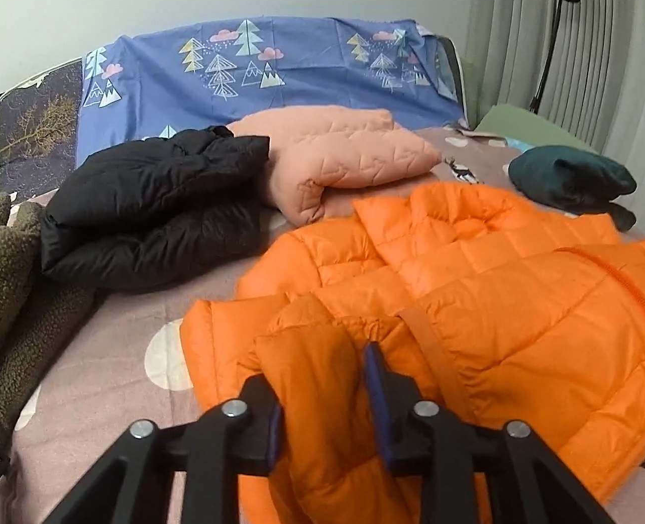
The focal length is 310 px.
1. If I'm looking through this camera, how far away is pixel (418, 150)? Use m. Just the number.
0.360
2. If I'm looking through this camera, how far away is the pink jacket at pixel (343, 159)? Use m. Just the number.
0.320
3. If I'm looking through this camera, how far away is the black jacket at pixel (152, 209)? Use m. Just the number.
0.236
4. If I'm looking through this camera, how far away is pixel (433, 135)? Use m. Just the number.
0.809
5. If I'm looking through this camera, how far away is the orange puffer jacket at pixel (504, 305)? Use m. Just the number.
0.142
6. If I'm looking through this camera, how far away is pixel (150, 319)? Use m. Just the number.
0.247
